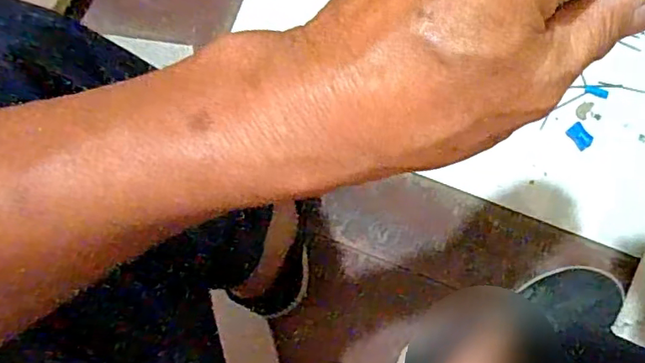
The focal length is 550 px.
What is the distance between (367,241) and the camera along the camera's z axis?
667mm

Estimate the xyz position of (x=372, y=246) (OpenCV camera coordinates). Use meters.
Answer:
(0.063, 0.078, 0.667)

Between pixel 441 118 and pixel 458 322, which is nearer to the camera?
pixel 441 118

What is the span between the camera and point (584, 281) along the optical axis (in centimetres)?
59.1

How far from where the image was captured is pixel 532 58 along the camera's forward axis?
0.469 feet

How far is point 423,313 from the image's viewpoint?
2.154ft

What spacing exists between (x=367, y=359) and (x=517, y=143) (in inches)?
12.09

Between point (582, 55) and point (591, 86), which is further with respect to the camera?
point (591, 86)

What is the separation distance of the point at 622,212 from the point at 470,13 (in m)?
0.57

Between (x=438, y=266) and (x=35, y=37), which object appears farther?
(x=35, y=37)

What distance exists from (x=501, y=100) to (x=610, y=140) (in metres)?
0.55

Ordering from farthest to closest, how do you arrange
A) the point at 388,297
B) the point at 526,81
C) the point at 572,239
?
the point at 388,297
the point at 572,239
the point at 526,81

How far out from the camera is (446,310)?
646 mm

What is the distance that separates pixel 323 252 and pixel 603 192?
1.111ft

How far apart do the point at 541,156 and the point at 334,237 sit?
0.26 metres

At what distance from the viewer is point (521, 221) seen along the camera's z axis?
62.4 cm

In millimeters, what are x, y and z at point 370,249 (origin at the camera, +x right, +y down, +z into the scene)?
(61, 82, 667)

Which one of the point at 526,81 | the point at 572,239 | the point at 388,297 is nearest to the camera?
the point at 526,81

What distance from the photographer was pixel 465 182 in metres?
0.64

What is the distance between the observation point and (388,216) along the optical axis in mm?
664

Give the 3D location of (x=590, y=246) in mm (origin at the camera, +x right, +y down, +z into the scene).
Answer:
(310, 78, 595)

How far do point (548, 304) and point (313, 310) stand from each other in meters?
0.27

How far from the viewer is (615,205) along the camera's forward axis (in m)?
0.60
